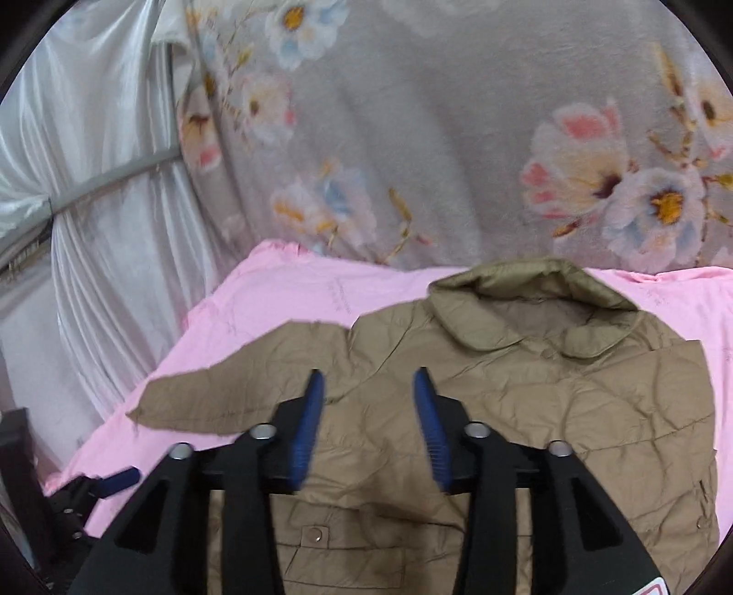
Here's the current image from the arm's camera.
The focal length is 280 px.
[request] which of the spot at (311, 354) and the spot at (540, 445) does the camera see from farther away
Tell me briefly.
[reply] The spot at (311, 354), I'd say.
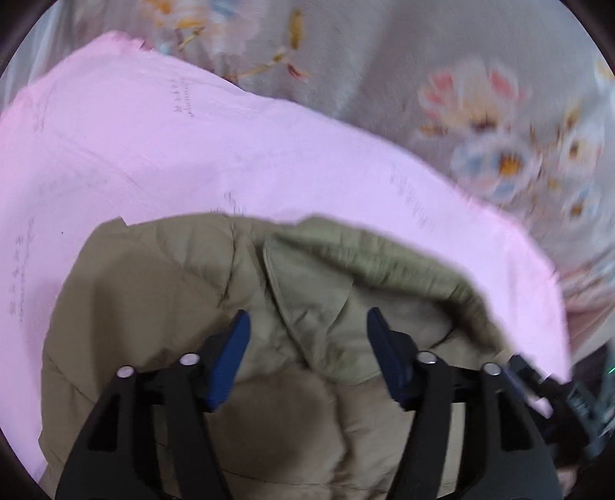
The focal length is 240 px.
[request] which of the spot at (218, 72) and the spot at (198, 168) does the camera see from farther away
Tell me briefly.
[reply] The spot at (218, 72), I'd say.
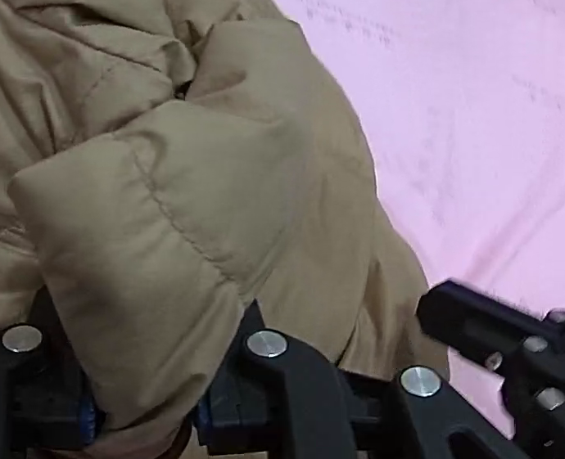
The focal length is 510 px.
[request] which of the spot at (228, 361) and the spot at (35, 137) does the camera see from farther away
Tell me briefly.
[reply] The spot at (35, 137), I'd say.
